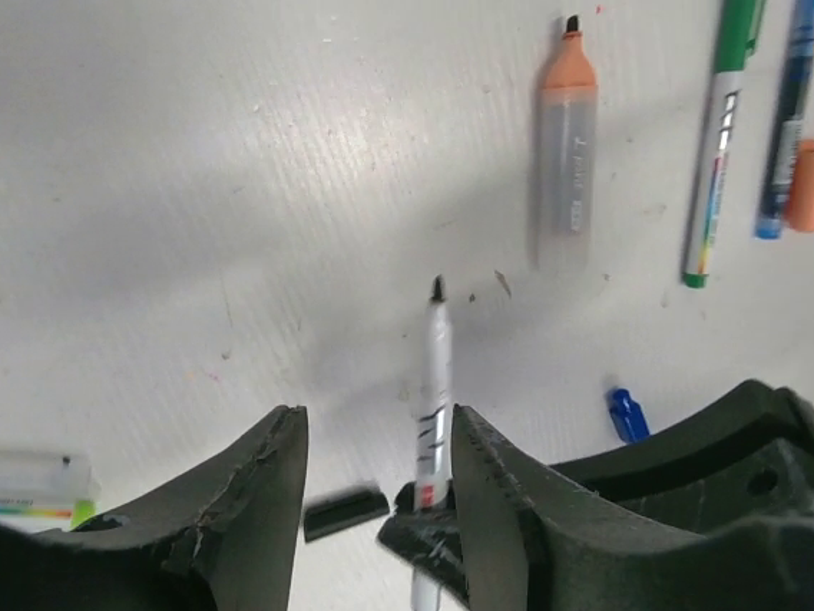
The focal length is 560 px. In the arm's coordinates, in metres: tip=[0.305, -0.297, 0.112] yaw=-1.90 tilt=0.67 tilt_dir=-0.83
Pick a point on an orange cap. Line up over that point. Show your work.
Orange cap: pixel (810, 185)
Spot straight below the gripper: (302, 329)
Offset right in the image ≈ 0.254 m
Offset up in the image ≈ 0.056 m
Image right, in the arm's axes = (cos(yaw), sin(yaw)) = (cos(-1.90), sin(-1.90)) = (-0.323, -0.946)
Image up, in the arm's axes = (-sin(yaw), cos(yaw)) = (0.946, -0.323)
Move = offset right · image right + offset up · image up = 0.254 · (-0.323, -0.946) + 0.056 · (0.946, -0.323) = (-0.029, -0.258) m
New position = tip + move = (0.305, -0.297) + (-0.029, -0.258) = (0.276, -0.555) m
Distance to move = √((-0.029)² + (-0.258)²) = 0.260 m
Lined up before the move (within 0.02 m)? 0.260 ≥ 0.02, so no
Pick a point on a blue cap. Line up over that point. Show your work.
Blue cap: pixel (625, 415)
Spot straight below the gripper: (302, 329)
Offset right in the image ≈ 0.167 m
Offset up in the image ≈ -0.060 m
Image right, in the arm's axes = (cos(yaw), sin(yaw)) = (cos(-1.90), sin(-1.90)) = (-0.323, -0.946)
Image up, in the arm's axes = (-sin(yaw), cos(yaw)) = (0.946, -0.323)
Move = offset right · image right + offset up · image up = 0.167 · (-0.323, -0.946) + (-0.060) · (0.946, -0.323) = (-0.111, -0.139) m
New position = tip + move = (0.305, -0.297) + (-0.111, -0.139) = (0.194, -0.436) m
Distance to move = √((-0.111)² + (-0.139)²) = 0.178 m
Lined up before the move (within 0.02 m)? 0.178 ≥ 0.02, so no
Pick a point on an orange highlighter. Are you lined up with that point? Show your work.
Orange highlighter: pixel (566, 142)
Spot straight below the gripper: (302, 329)
Offset right in the image ≈ 0.109 m
Offset up in the image ≈ 0.074 m
Image right, in the arm's axes = (cos(yaw), sin(yaw)) = (cos(-1.90), sin(-1.90)) = (-0.323, -0.946)
Image up, in the arm's axes = (-sin(yaw), cos(yaw)) = (0.946, -0.323)
Move = offset right · image right + offset up · image up = 0.109 · (-0.323, -0.946) + 0.074 · (0.946, -0.323) = (0.035, -0.127) m
New position = tip + move = (0.305, -0.297) + (0.035, -0.127) = (0.340, -0.424) m
Distance to move = √(0.035² + (-0.127)²) = 0.132 m
Lined up (within 0.02 m)? 0.132 ≥ 0.02, so no
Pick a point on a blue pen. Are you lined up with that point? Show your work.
Blue pen: pixel (784, 128)
Spot straight below the gripper: (302, 329)
Offset right in the image ≈ 0.239 m
Offset up in the image ≈ 0.083 m
Image right, in the arm's axes = (cos(yaw), sin(yaw)) = (cos(-1.90), sin(-1.90)) = (-0.323, -0.946)
Image up, in the arm's axes = (-sin(yaw), cos(yaw)) = (0.946, -0.323)
Move = offset right · image right + offset up · image up = 0.239 · (-0.323, -0.946) + 0.083 · (0.946, -0.323) = (0.001, -0.253) m
New position = tip + move = (0.305, -0.297) + (0.001, -0.253) = (0.306, -0.550) m
Distance to move = √(0.001² + (-0.253)²) = 0.253 m
Lined up (within 0.02 m)? 0.253 ≥ 0.02, so no
